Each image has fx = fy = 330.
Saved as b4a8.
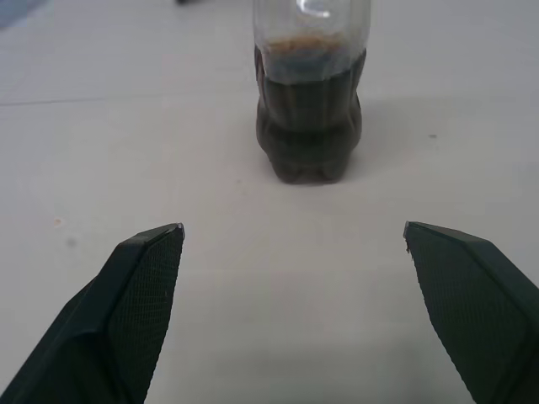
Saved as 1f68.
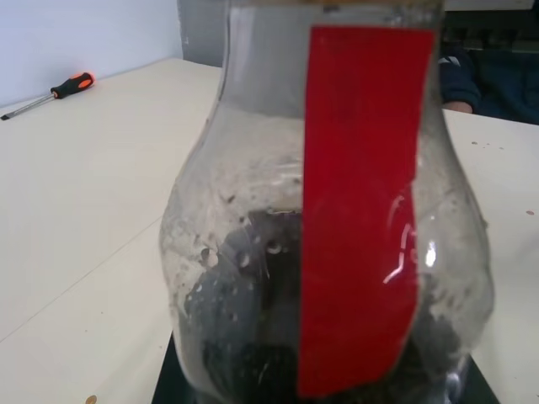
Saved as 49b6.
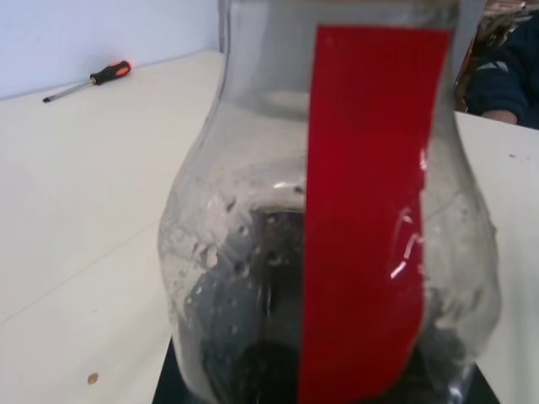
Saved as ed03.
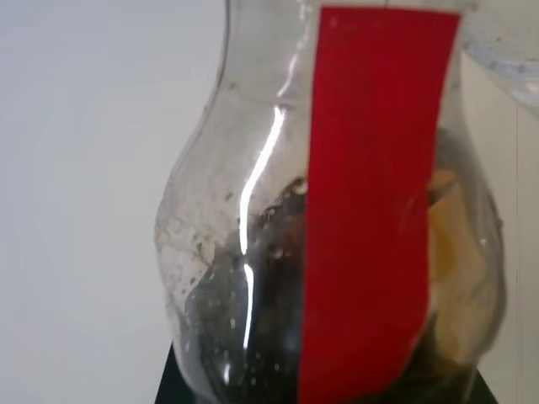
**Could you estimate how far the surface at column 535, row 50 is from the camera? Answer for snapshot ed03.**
The depth of the surface at column 535, row 50 is 8.7 in.

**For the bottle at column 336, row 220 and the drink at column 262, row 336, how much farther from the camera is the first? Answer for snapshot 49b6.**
The camera's distance to the bottle at column 336, row 220 is greater than its distance to the drink at column 262, row 336 by 1.3 in.

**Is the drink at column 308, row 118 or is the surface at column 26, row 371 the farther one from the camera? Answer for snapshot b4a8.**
Between the drink at column 308, row 118 and the surface at column 26, row 371, the more distant from the lens is the drink at column 308, row 118.

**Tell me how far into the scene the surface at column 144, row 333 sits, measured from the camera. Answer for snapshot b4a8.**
The estimated depth of the surface at column 144, row 333 from the camera is 2.8 in.

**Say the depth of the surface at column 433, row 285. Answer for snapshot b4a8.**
The distance between the lens and the surface at column 433, row 285 is 3.4 in.

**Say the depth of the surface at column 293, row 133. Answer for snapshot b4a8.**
From the lens, the surface at column 293, row 133 is about 6.7 in away.

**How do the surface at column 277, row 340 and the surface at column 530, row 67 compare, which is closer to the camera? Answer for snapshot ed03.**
For the surface at column 277, row 340 versus the surface at column 530, row 67, closer to the camera is the surface at column 277, row 340.

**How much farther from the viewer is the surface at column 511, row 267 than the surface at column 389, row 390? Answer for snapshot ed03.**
From the viewpoint, the surface at column 511, row 267 is farther than the surface at column 389, row 390 by approximately 5.2 in.

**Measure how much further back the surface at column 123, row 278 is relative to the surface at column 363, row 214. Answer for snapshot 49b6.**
Relative to the surface at column 363, row 214, the surface at column 123, row 278 is further back by 5.7 in.

